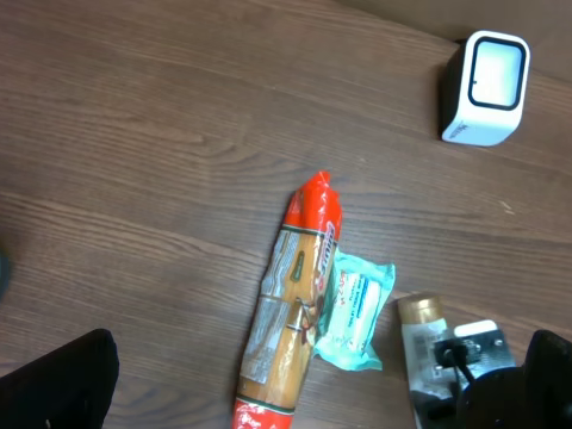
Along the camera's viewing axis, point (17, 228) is 43 cm out.
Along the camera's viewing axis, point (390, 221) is 48 cm out.
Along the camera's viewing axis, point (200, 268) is 44 cm out.
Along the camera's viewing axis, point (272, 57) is 51 cm out.
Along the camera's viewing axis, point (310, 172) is 48 cm out.
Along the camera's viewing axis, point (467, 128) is 48 cm out.
